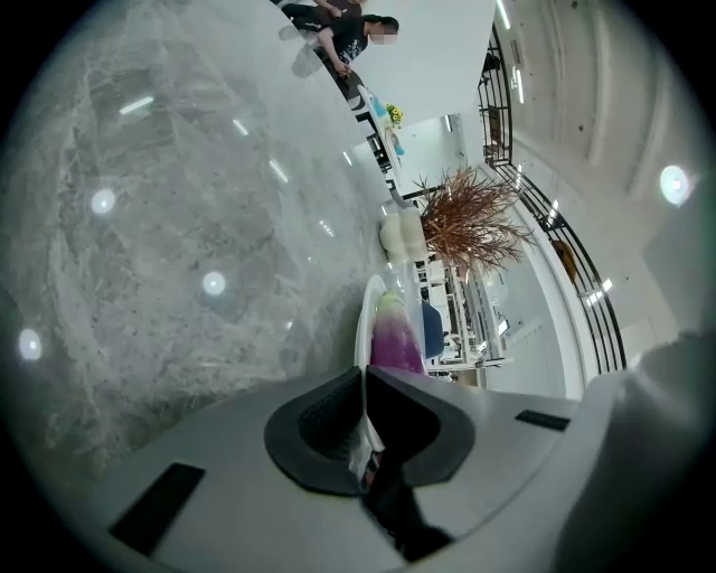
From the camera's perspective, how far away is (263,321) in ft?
0.296

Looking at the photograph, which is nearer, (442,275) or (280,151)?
(280,151)

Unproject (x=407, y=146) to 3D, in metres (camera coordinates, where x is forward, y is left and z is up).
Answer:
(4.119, -1.407, 4.146)

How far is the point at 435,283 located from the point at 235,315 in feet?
10.149

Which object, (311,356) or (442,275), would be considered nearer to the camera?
(311,356)

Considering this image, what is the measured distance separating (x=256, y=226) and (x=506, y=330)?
5.143 m

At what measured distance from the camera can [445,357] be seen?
2402 millimetres

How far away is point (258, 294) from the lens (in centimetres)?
9.0

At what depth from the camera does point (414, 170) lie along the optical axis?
4.848 m

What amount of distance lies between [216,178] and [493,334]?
117.08 inches

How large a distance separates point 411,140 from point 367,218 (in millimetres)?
5716

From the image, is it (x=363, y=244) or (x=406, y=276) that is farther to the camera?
(x=406, y=276)

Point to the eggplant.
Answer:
(393, 337)

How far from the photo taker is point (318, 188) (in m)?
0.162

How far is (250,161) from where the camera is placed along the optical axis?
8.9cm

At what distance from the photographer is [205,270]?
0.064 m

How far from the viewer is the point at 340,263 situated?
0.182 meters

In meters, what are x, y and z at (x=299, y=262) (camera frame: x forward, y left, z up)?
(0.125, 0.047, 0.017)
